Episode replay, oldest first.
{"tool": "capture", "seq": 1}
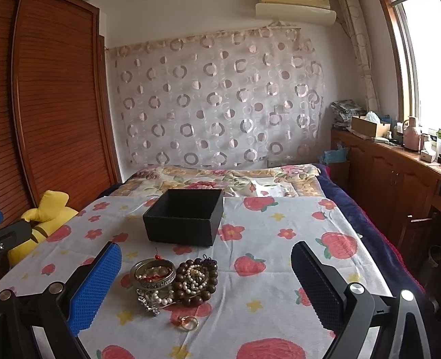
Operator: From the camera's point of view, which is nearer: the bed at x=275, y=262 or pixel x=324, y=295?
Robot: pixel x=324, y=295
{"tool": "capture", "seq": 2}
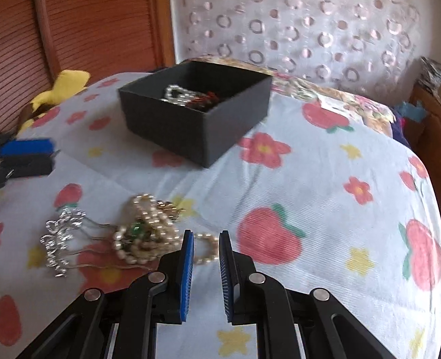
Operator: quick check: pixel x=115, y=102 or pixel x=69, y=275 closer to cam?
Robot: pixel x=69, y=275
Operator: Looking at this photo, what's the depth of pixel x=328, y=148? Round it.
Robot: about 0.2 meters
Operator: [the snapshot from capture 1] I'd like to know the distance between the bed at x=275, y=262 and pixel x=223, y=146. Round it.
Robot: about 2.0 meters
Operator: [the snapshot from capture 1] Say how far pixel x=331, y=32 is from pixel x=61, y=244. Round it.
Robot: about 2.7 meters
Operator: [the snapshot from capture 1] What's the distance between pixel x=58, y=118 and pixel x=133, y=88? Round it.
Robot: about 1.4 meters
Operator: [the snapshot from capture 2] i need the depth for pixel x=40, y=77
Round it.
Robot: about 0.5 meters
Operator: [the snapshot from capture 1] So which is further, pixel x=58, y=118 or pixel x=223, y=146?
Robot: pixel x=223, y=146
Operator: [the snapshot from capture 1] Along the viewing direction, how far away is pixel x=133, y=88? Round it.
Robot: about 2.0 meters
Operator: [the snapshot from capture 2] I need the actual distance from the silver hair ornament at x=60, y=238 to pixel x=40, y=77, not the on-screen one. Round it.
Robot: about 0.9 meters
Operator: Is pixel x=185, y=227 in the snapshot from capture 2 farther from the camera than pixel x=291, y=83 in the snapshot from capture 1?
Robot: nope
